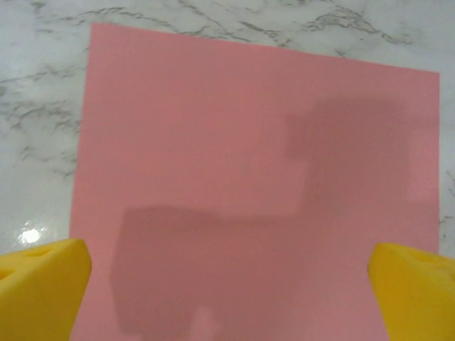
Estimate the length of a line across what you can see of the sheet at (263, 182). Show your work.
True span ≈ 19.4 cm
Endpoints: (75, 182), (437, 182)
Span in the image = 437 - 75 = 362 px
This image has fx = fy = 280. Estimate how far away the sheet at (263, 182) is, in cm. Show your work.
Depth = focal length * true span / span in the image = 280 * 19.4 / 362 = 15.0 cm
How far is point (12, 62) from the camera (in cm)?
12.9
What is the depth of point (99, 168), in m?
0.132
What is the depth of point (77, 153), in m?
0.131
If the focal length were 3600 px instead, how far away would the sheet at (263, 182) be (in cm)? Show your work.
Depth = focal length * true span / span in the image = 3600 * 19.4 / 362 = 192.9 cm
